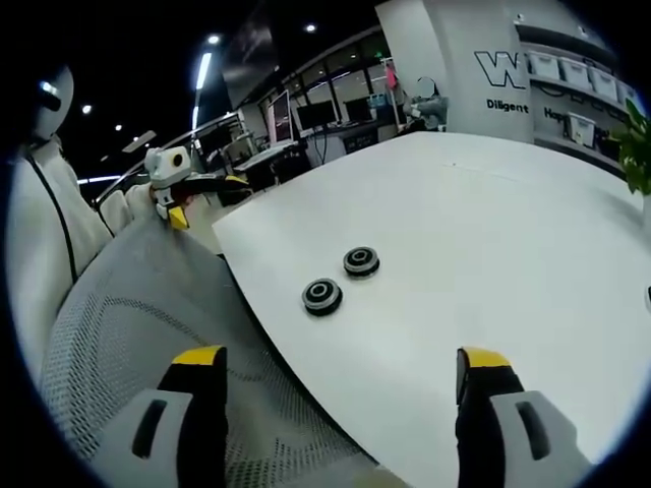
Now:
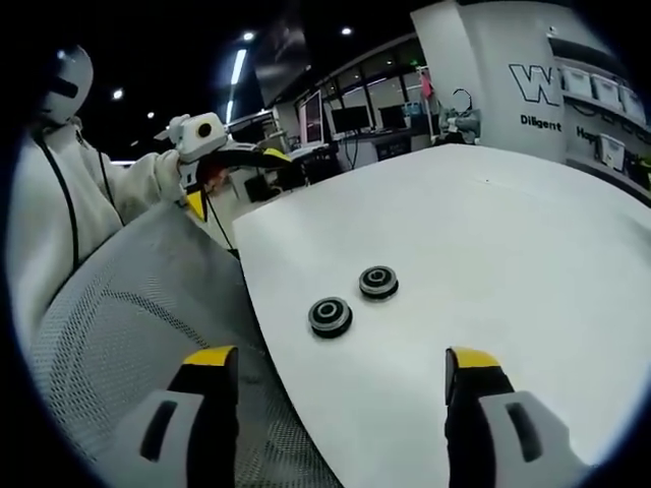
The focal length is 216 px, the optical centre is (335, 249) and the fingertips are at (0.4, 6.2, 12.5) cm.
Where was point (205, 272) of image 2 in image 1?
[195, 275]
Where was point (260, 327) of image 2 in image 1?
[256, 315]
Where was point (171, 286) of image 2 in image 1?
[165, 289]
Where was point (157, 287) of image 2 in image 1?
[152, 291]
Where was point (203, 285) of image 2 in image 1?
[194, 286]
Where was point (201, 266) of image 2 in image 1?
[191, 269]
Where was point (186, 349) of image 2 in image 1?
[183, 346]
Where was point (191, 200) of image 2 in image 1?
[173, 213]
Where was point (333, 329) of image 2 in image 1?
[325, 306]
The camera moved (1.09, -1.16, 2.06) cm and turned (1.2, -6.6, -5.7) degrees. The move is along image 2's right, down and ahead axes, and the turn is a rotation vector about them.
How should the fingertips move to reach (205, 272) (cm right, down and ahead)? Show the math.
Same point in image 1: (195, 275)
Lens distortion: too large to triangulate
Estimated depth ≈ 27.3 cm
Right of the camera ≈ -18.9 cm
Down from the camera ≈ 3.4 cm
Offset = (right, down, depth) - fingertips = (-18.9, 3.4, 27.3) - (0.4, 6.2, 12.5) = (-19.3, -2.8, 14.8) cm
Is that point where the fingertips would close? no
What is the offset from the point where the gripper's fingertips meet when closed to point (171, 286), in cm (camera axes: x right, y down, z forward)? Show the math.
Same point in image 1: (165, 289)
Lens distortion: large, but it has little effect on this depth
Without the rotation = (165, 289) rotated by (-1.2, 6.6, 5.7) degrees = (199, 276)
Shift in x = 199 - 171 = 28 px
Pixels from centre = 199 - 335 = -136 px
Depth = (focal length · move right - pixels from centre · move ahead) / shift = (216 · 1.09 - (-136) · 2.06) / 28 = (235.44 - (-280.16)) / 28 = 515.6 / 28 = 18.4 cm
Right of the camera ≈ -18.0 cm
Down from the camera ≈ 4.0 cm
Offset = (right, down, depth) - fingertips = (-18.0, 4.0, 18.4) - (0.4, 6.2, 12.5) = (-18.4, -2.2, 5.9) cm
Is that point where the fingertips would close? no
